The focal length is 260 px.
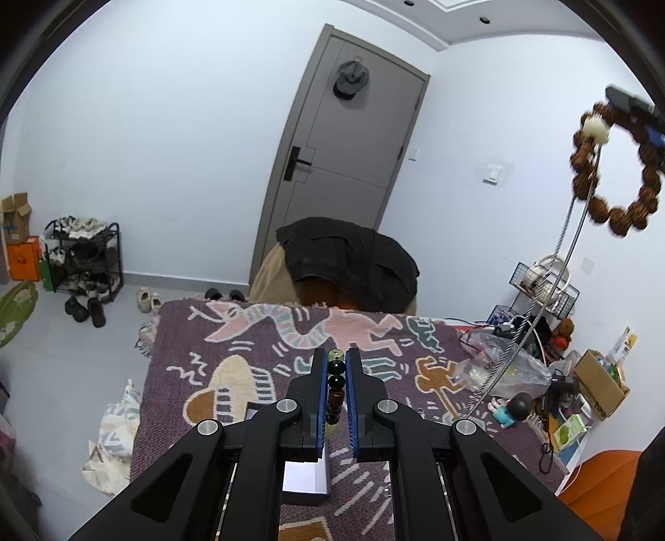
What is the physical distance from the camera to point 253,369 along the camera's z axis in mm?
406

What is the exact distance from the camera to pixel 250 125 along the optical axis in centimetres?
126.5

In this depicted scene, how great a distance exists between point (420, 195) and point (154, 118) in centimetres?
178.2

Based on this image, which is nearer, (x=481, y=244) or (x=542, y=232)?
(x=542, y=232)

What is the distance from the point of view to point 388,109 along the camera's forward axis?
4.756 feet

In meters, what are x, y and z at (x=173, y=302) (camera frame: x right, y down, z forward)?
(-0.323, 0.027, 0.440)

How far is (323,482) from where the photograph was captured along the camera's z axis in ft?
0.736

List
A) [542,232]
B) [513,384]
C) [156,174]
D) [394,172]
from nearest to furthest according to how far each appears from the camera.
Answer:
[513,384]
[542,232]
[156,174]
[394,172]

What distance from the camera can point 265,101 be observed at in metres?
1.205

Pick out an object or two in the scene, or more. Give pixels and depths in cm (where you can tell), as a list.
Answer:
- small open white box (306,479): 23.5 cm
- patterned purple blanket (258,333): 48.7 cm
- silvery chain (553,291)

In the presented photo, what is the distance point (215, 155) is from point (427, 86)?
1.606 m

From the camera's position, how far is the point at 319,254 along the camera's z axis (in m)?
0.732

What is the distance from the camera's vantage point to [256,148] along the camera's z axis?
1359 mm

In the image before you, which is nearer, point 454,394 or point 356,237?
point 454,394

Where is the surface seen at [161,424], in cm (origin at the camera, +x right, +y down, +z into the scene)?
(-22.8, 17.7, 24.4)

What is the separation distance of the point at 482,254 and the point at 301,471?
46.82 inches

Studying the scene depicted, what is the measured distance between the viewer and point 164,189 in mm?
1264

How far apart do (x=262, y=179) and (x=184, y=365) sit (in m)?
1.414
